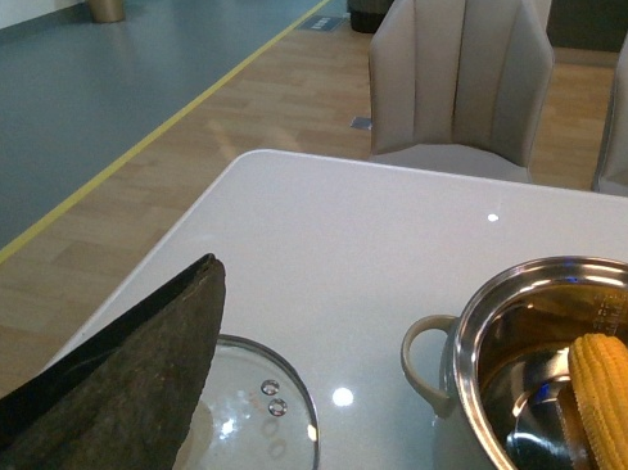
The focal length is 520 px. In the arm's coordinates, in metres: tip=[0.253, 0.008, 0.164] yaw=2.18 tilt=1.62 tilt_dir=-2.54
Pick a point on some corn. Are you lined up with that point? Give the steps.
Corn: at (623, 430)
Where the gripper would land if lowered vertically: below the image
Offset right in the image ~ 0.152 m
Offset up in the image ~ 0.135 m
Image right, in the arm's axes = (cos(yaw), sin(yaw)) = (cos(2.18), sin(2.18)) = (-0.572, 0.820)
Image up, in the arm's axes = (-sin(yaw), cos(yaw)) = (-0.820, -0.572)
Move = offset right * image right + offset up * image up = 0.152 * (-0.572, 0.820) + 0.135 * (-0.820, -0.572) = (-0.198, 0.047) m
New position = tip + move = (0.253, 0.008) + (-0.198, 0.047) = (0.055, 0.055) m
Length of the move = sqrt((-0.198)**2 + 0.047**2) = 0.204 m
Lined up (within 0.02 m)? 0.204 >= 0.02, so no
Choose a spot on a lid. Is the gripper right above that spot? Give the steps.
Lid: at (254, 415)
Where the gripper would land if lowered vertically: below the image
Offset right in the image ~ -0.117 m
Offset up in the image ~ 0.227 m
Image right, in the arm's axes = (cos(yaw), sin(yaw)) = (cos(2.18), sin(2.18)) = (-0.572, 0.820)
Image up, in the arm's axes = (-sin(yaw), cos(yaw)) = (-0.820, -0.572)
Move = offset right * image right + offset up * image up = -0.117 * (-0.572, 0.820) + 0.227 * (-0.820, -0.572) = (-0.119, -0.226) m
New position = tip + move = (0.253, 0.008) + (-0.119, -0.226) = (0.134, -0.218) m
Length of the move = sqrt((-0.119)**2 + (-0.226)**2) = 0.255 m
Lined up (within 0.02 m)? 0.255 >= 0.02, so no
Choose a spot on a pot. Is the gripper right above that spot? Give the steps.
Pot: at (504, 405)
Where the gripper would land if lowered vertically: below the image
Offset right in the image ~ 0.094 m
Offset up in the image ~ 0.197 m
Image right, in the arm's axes = (cos(yaw), sin(yaw)) = (cos(2.18), sin(2.18)) = (-0.572, 0.820)
Image up, in the arm's axes = (-sin(yaw), cos(yaw)) = (-0.820, -0.572)
Move = offset right * image right + offset up * image up = 0.094 * (-0.572, 0.820) + 0.197 * (-0.820, -0.572) = (-0.215, -0.036) m
New position = tip + move = (0.253, 0.008) + (-0.215, -0.036) = (0.038, -0.028) m
Length of the move = sqrt((-0.215)**2 + (-0.036)**2) = 0.218 m
Lined up (within 0.02 m)? 0.218 >= 0.02, so no
